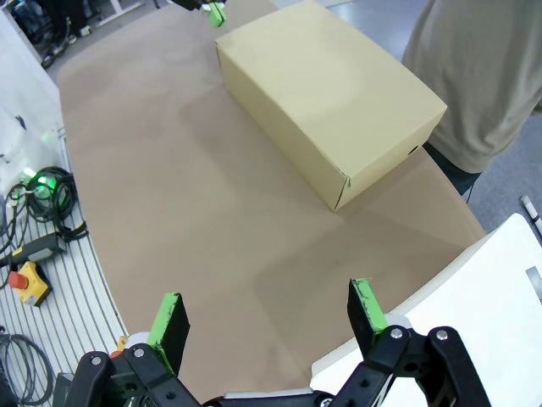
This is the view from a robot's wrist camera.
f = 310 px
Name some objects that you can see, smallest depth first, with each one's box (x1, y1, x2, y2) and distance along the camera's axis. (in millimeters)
1. tan cardboard box: [217, 1, 446, 210]; 395 mm
2. coiled black cable: [25, 167, 88, 242]; 632 mm
3. white marker: [521, 196, 542, 236]; 1283 mm

